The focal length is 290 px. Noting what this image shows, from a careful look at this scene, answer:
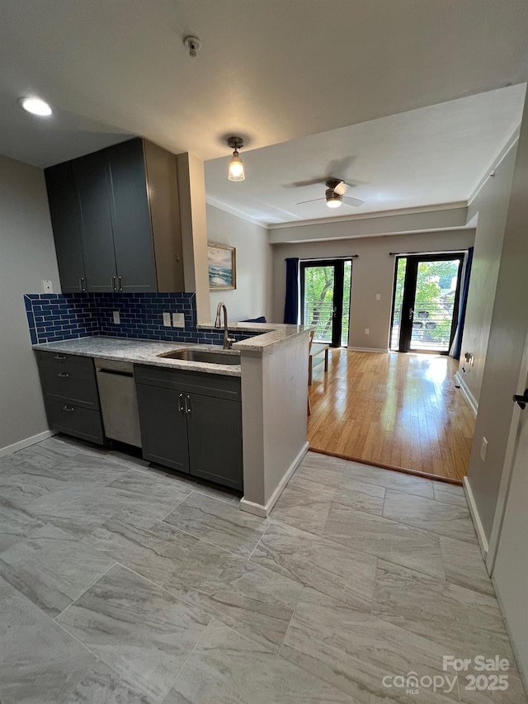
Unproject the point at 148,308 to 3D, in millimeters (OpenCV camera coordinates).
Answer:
(-1094, -415, 2748)

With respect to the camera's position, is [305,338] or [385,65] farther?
[305,338]

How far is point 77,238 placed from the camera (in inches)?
99.7

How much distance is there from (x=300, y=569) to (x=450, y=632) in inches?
25.1

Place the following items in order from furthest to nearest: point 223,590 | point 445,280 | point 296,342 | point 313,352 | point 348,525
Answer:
point 445,280
point 313,352
point 296,342
point 348,525
point 223,590

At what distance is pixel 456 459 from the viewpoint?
235 cm

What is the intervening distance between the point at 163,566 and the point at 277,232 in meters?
5.93

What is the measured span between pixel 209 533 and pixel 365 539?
88 centimetres

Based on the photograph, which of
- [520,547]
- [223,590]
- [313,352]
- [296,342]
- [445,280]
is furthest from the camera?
[445,280]

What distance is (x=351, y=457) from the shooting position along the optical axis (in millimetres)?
2383

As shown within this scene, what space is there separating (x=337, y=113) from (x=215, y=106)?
74 cm

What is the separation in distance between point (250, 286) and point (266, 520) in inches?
180

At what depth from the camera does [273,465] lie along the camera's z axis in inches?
73.4

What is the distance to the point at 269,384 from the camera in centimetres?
168

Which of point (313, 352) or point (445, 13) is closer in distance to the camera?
point (445, 13)

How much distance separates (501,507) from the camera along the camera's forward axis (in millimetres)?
1344

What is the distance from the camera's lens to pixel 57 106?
5.66ft

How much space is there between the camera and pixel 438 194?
4176 mm

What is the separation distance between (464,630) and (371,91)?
260cm

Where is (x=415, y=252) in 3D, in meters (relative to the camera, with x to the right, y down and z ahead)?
(2.90, -1.89, 5.53)

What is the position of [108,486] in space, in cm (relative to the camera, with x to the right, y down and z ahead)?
(-111, 96, 206)

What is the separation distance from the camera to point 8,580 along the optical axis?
1.40m

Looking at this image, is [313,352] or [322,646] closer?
[322,646]
